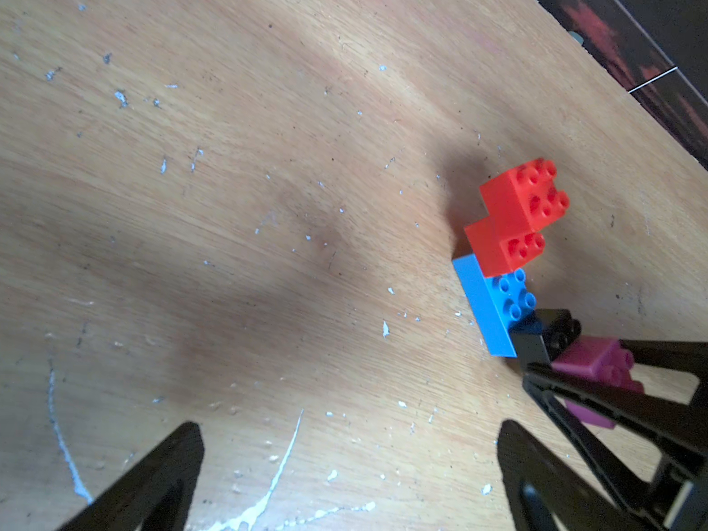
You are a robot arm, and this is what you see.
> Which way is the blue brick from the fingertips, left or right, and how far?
4 inches to the right
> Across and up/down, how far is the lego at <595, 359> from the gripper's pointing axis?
5 inches to the right, then 1 inch down
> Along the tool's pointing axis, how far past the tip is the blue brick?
4 inches
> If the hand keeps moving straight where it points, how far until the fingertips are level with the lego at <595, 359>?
2 inches
